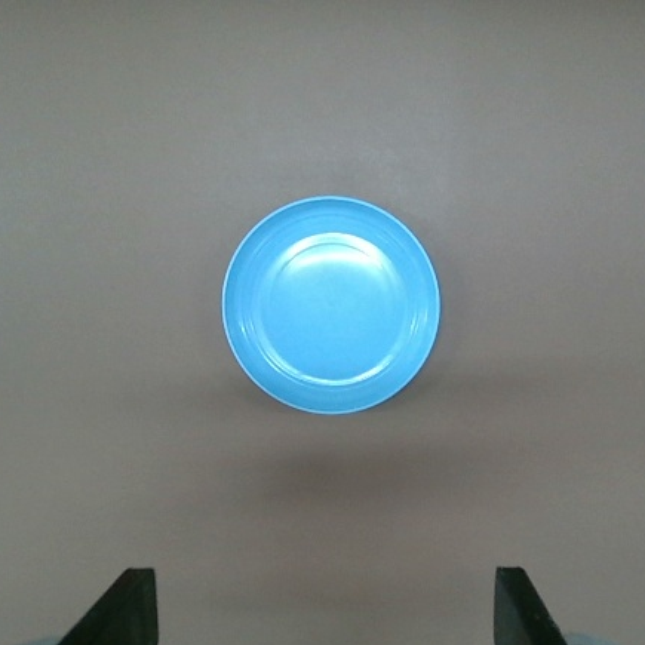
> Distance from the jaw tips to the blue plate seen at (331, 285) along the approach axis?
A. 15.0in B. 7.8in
A.
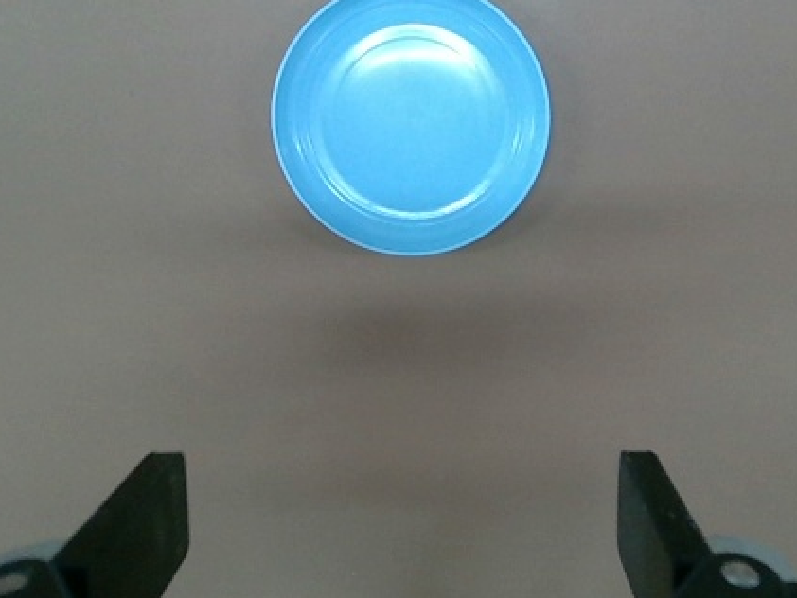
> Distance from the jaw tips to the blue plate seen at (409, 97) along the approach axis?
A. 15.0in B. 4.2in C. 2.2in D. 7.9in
A.
